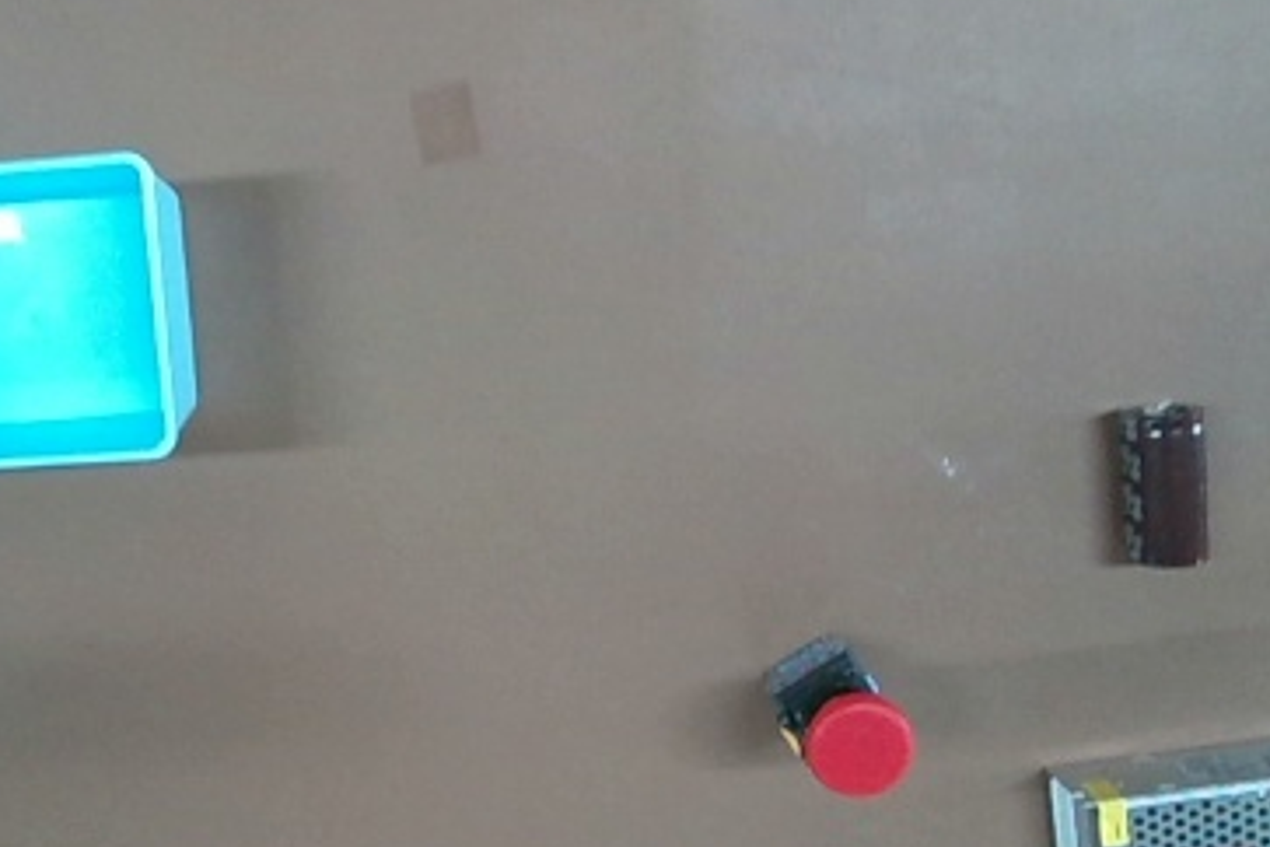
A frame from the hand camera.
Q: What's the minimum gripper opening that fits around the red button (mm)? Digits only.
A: 37
